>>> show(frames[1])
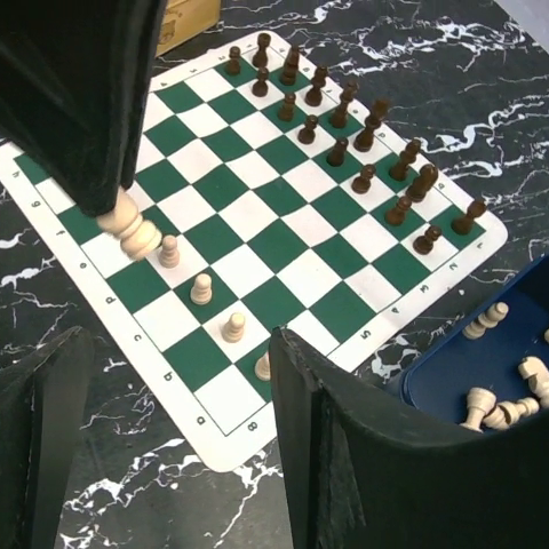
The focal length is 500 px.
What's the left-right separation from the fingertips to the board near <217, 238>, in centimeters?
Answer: right: 2 centimeters
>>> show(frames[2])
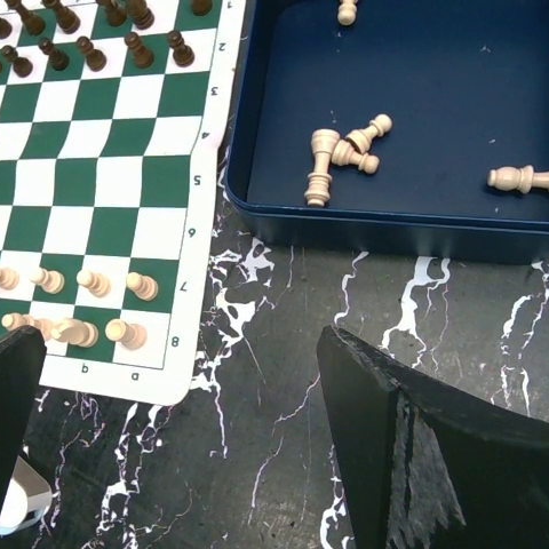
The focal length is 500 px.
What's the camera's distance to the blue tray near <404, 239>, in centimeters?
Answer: ~27 centimeters
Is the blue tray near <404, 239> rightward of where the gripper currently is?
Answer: yep
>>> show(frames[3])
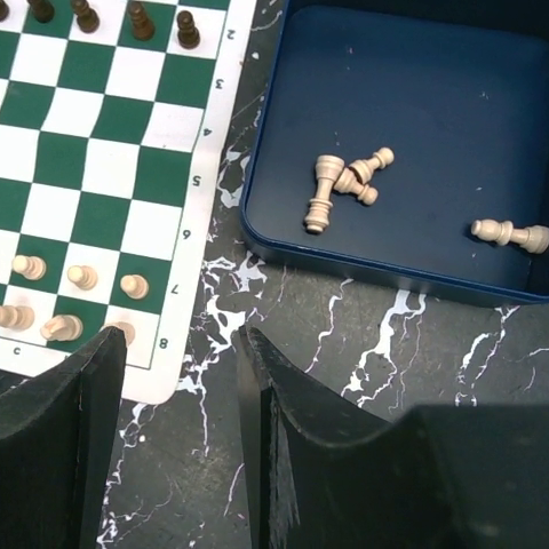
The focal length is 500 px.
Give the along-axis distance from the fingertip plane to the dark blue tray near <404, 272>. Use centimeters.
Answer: ~9 centimeters
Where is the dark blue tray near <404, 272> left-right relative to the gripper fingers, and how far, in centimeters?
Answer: right: 12 centimeters
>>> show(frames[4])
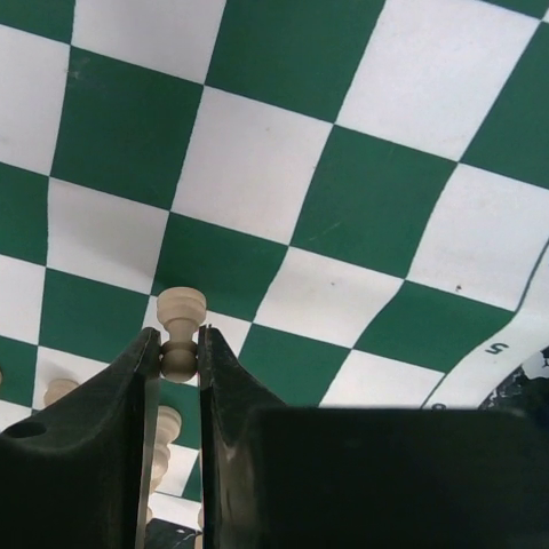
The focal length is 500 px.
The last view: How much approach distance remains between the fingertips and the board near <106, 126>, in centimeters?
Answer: ~4 centimeters
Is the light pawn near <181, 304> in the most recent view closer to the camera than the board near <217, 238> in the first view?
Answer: yep
